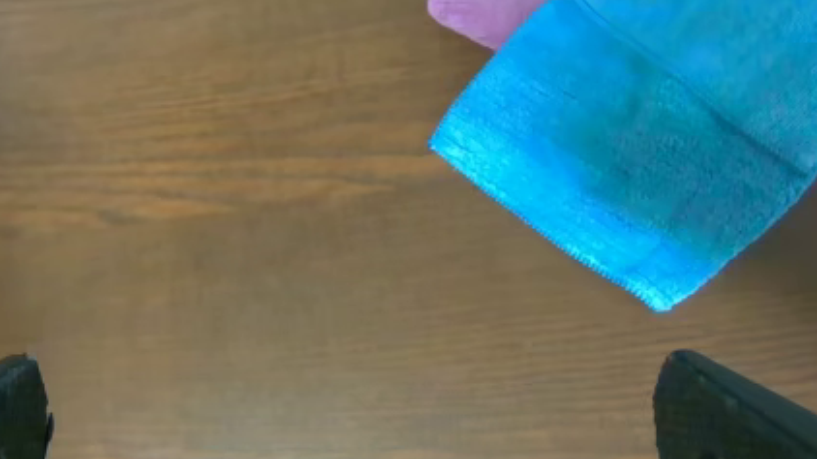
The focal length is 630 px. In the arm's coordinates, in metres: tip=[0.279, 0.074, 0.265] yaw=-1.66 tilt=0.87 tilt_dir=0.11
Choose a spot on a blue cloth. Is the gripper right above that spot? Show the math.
Blue cloth: pixel (649, 124)
Where the gripper would land: (457, 437)
Error right in the image: about 0.121 m
Error up in the image: about 0.166 m
Image right, in the arm's axes = (cos(yaw), sin(yaw)) = (cos(-1.66), sin(-1.66)) = (-0.089, -0.996)
Image up, in the arm's axes = (-sin(yaw), cos(yaw)) = (0.996, -0.089)
Move = error right * image right + error up * image up = 0.121 * (-0.089, -0.996) + 0.166 * (0.996, -0.089) = (0.155, -0.135) m
Target = tip + move = (0.279, 0.074) + (0.155, -0.135) = (0.434, -0.061) m
Length of the move = sqrt(0.155^2 + (-0.135)^2) = 0.206 m
Lined up (within 0.02 m)? 0.206 >= 0.02, so no
